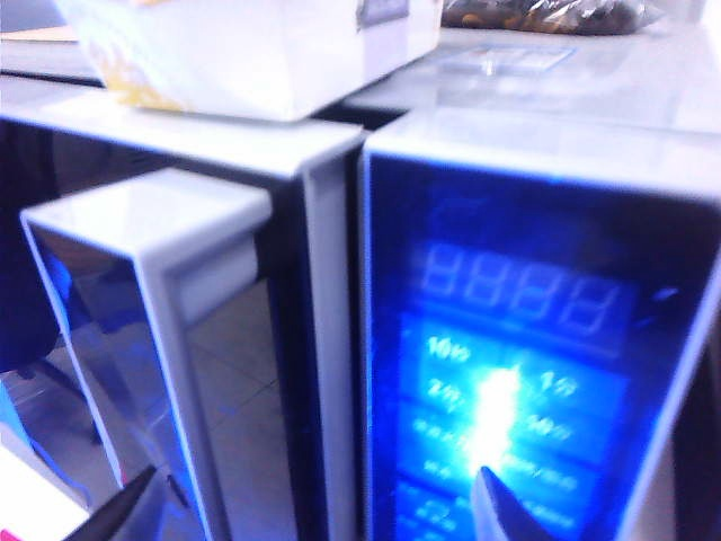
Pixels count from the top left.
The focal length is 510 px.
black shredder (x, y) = Black shredder not found.
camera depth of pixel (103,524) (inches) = 3.0
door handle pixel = (148,339)
